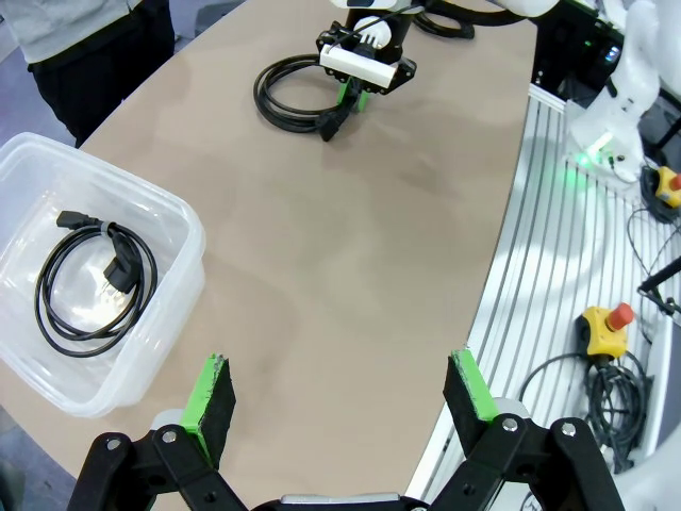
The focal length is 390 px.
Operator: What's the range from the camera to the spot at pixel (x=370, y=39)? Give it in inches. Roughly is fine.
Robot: About 16 inches.
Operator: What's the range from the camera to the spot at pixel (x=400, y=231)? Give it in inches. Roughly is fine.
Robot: About 18 inches.
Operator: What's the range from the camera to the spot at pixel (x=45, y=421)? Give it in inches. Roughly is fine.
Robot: About 13 inches.
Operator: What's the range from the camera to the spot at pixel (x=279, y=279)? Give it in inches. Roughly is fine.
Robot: About 16 inches.
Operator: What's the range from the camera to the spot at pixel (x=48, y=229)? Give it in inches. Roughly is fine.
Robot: About 16 inches.
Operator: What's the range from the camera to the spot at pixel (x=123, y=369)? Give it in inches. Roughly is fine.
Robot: About 10 inches.
